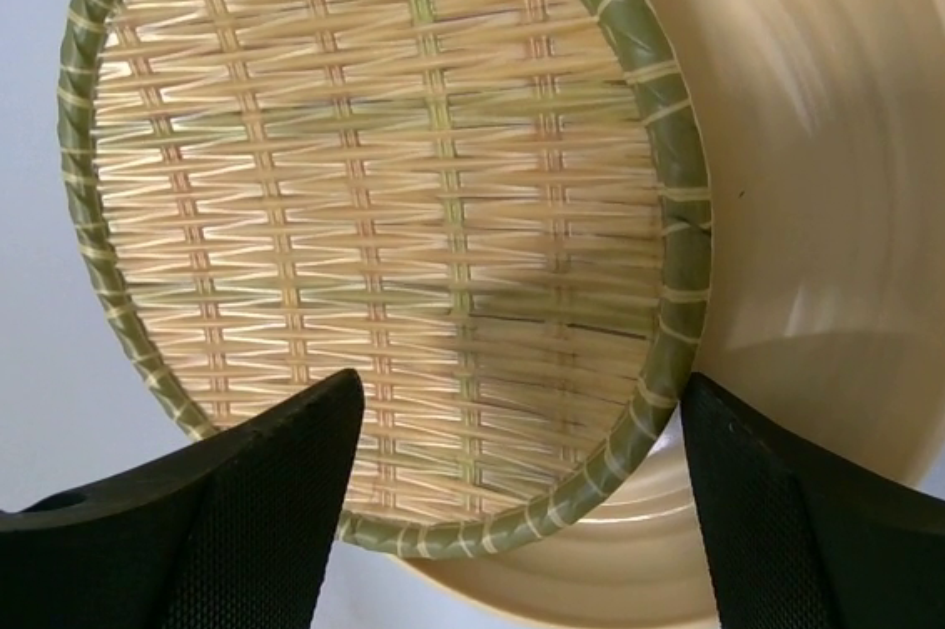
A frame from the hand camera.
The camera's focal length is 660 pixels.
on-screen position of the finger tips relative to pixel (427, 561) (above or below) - Above
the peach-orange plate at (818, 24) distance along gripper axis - 44 millimetres
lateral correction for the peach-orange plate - Right
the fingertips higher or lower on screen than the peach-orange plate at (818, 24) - Lower
